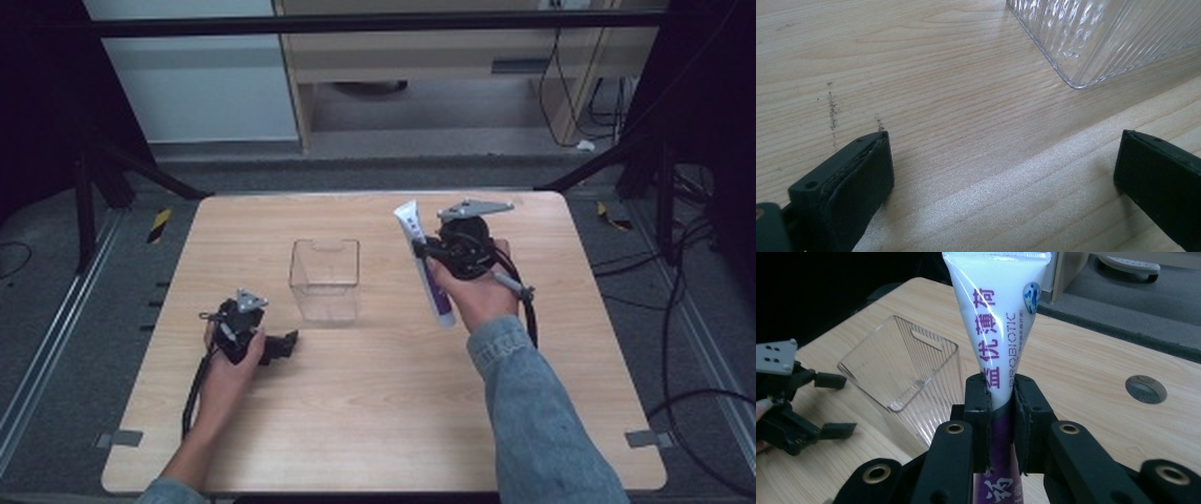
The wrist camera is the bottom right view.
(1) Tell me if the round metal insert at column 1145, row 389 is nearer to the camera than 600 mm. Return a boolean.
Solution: True
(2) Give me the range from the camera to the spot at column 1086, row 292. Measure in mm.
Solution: 1494 mm
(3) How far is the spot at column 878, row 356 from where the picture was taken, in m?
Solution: 0.283 m
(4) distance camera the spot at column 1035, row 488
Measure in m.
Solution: 0.248 m
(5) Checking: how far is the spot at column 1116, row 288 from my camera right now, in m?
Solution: 1.494 m
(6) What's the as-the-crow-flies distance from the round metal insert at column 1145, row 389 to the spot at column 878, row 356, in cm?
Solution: 36.5 cm
